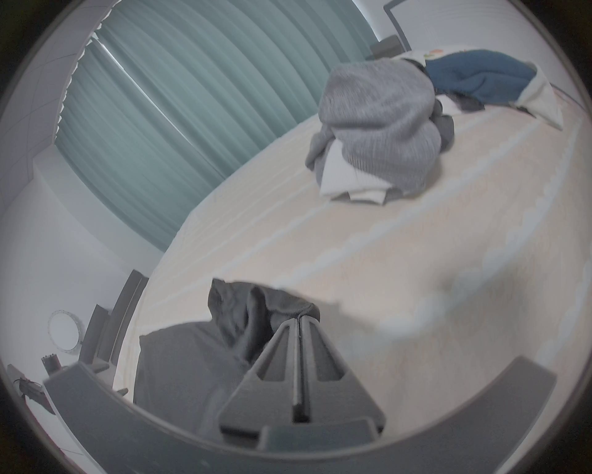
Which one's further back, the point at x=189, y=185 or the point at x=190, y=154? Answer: the point at x=189, y=185
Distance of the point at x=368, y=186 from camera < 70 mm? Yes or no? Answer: no
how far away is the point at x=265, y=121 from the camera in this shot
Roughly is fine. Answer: 1051 mm
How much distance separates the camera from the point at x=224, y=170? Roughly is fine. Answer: 1302 mm
